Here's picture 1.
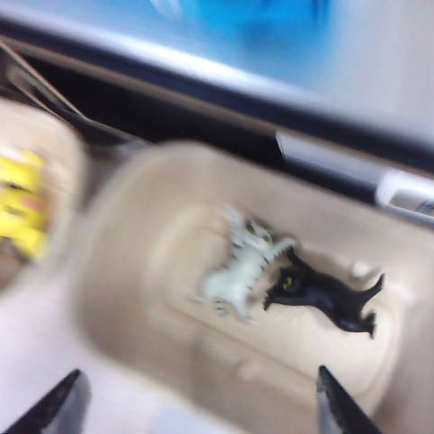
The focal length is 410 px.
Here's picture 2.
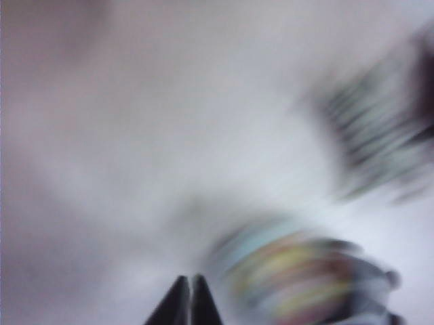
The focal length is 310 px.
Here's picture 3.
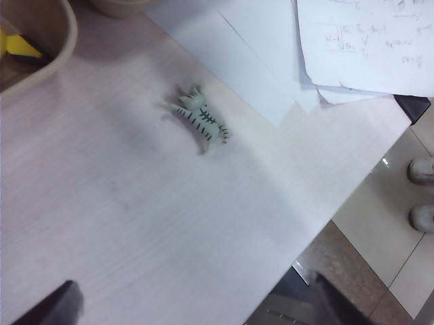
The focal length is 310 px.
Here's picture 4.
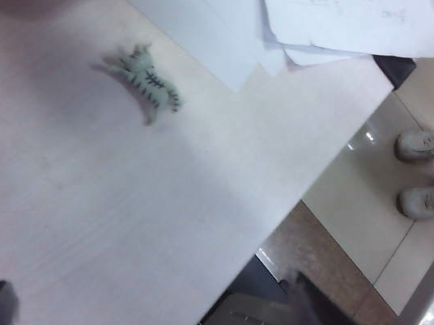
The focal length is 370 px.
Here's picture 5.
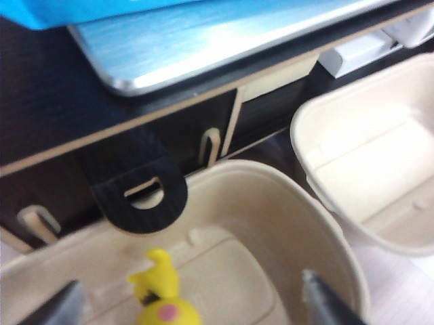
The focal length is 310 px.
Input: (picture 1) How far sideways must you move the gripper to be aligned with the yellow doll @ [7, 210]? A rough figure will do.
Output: left: 133 mm
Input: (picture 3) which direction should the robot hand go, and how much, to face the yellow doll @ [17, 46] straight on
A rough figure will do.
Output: left: 139 mm, up: 46 mm
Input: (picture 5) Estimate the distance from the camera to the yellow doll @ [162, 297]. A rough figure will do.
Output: roughly 151 mm
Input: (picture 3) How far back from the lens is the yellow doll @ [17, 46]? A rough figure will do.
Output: roughly 220 mm
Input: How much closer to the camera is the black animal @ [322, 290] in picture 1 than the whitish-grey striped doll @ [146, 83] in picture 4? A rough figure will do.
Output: 55 mm
